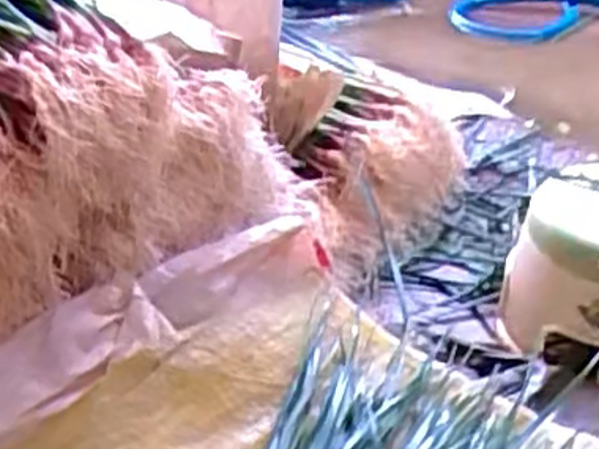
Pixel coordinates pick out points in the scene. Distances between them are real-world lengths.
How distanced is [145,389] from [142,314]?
8.5cm

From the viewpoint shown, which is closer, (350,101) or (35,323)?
(35,323)

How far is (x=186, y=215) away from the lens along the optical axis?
1.082 metres

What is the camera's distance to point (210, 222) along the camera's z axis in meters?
1.109

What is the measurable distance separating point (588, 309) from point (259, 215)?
16.29 inches

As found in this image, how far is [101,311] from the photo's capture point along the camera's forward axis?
0.994 meters

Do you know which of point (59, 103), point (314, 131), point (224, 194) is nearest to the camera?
point (59, 103)

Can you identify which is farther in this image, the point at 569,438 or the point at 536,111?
the point at 536,111

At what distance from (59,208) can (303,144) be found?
1.954 feet

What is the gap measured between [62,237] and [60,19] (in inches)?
8.79

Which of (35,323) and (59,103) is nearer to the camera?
(59,103)

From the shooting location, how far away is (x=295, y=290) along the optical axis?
3.772ft

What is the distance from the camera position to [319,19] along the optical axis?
2459 millimetres

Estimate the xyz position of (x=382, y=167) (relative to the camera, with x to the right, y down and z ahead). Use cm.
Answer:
(12.4, -8.5, 146.7)

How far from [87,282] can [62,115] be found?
21.2 cm

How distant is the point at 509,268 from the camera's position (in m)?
1.296

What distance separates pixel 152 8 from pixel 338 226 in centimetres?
41.8

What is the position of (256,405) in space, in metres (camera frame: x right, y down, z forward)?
(-0.045, 0.187, 1.008)

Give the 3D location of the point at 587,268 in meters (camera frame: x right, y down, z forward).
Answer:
(0.333, 0.051, 1.136)

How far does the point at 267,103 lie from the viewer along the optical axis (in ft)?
3.818

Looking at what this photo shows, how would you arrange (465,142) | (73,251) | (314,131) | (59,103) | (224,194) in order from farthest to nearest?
(465,142) → (314,131) → (224,194) → (73,251) → (59,103)

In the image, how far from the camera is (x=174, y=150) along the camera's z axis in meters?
1.033

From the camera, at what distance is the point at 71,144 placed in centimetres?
87.0
